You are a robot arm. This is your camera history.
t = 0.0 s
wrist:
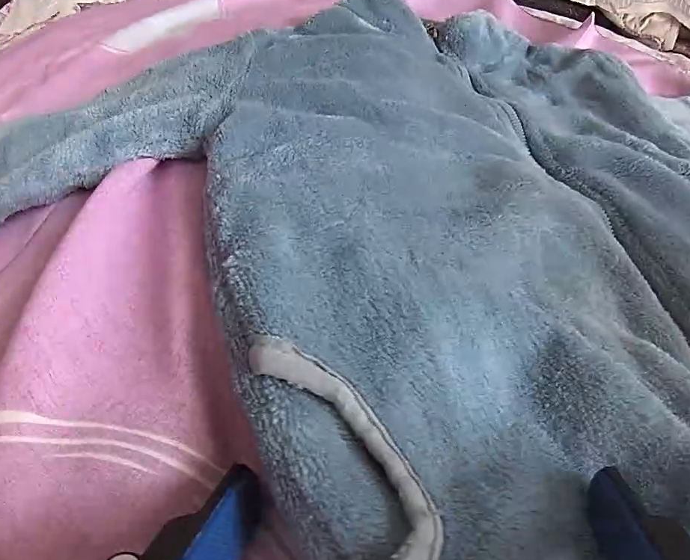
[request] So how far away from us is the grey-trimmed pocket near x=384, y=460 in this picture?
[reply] The grey-trimmed pocket near x=384, y=460 lies at roughly 9.4 cm from the camera.
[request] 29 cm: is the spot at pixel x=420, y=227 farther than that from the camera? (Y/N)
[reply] N
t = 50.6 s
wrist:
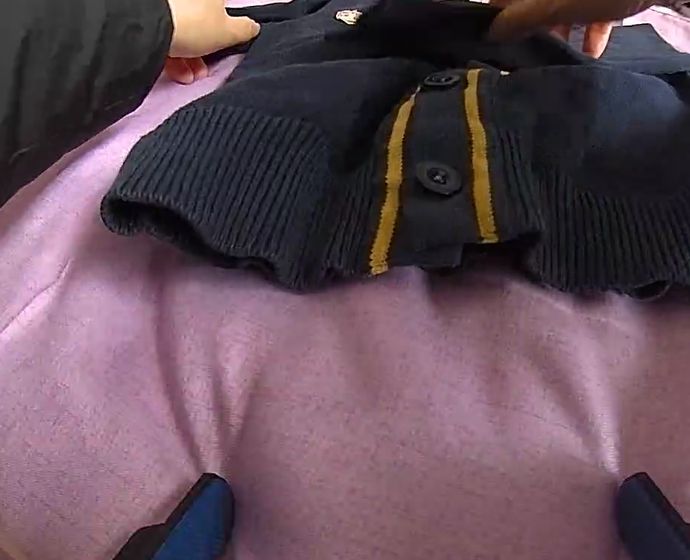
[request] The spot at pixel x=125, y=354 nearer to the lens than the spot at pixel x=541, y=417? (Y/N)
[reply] N
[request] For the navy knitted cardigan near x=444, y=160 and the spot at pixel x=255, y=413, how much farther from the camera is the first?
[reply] Compared with the spot at pixel x=255, y=413, the navy knitted cardigan near x=444, y=160 is farther from the lens by 3.3 cm.
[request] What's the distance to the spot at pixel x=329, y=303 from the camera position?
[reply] The estimated depth of the spot at pixel x=329, y=303 from the camera is 13.3 cm.
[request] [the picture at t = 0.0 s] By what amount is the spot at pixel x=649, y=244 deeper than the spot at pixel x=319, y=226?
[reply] With the spot at pixel x=319, y=226 set to zero depth, the spot at pixel x=649, y=244 sits at 2.8 cm.
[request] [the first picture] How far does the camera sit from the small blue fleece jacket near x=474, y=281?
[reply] From the lens, the small blue fleece jacket near x=474, y=281 is about 14.0 cm away.
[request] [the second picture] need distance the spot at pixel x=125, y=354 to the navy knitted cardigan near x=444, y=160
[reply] From the spot at pixel x=125, y=354 to the navy knitted cardigan near x=444, y=160 it is 11.5 cm.
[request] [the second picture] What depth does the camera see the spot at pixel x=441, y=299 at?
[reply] The camera depth at the spot at pixel x=441, y=299 is 12.8 cm.
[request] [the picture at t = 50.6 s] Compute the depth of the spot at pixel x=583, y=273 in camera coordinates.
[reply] The camera is separated from the spot at pixel x=583, y=273 by 12.4 cm.
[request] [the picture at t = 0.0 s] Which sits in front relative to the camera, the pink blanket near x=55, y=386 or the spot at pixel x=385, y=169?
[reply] Looking at the pink blanket near x=55, y=386 and the spot at pixel x=385, y=169, the camera sits closer to the pink blanket near x=55, y=386.
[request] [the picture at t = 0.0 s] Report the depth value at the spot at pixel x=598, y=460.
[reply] The spot at pixel x=598, y=460 sits 9.9 cm from the camera.
